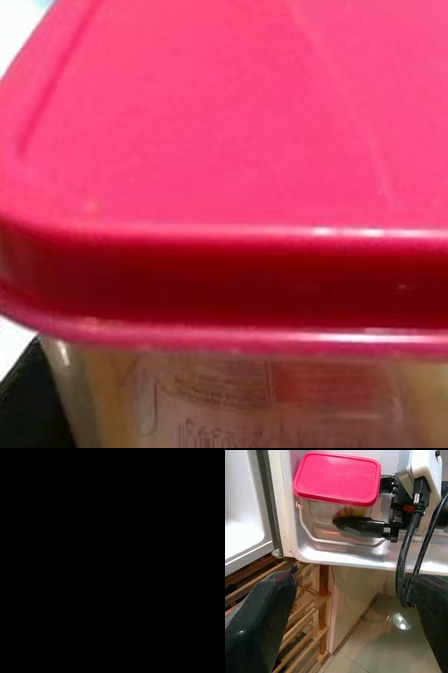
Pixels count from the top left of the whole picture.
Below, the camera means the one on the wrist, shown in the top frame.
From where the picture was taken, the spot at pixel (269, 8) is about 7 centimeters away.
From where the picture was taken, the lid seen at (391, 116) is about 5 centimeters away.
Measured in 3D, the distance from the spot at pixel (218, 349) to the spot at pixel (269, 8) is 4 centimeters.
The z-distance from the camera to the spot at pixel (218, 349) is 5 centimeters.
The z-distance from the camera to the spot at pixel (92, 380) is 6 centimeters.
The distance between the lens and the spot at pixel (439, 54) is 6 centimeters.
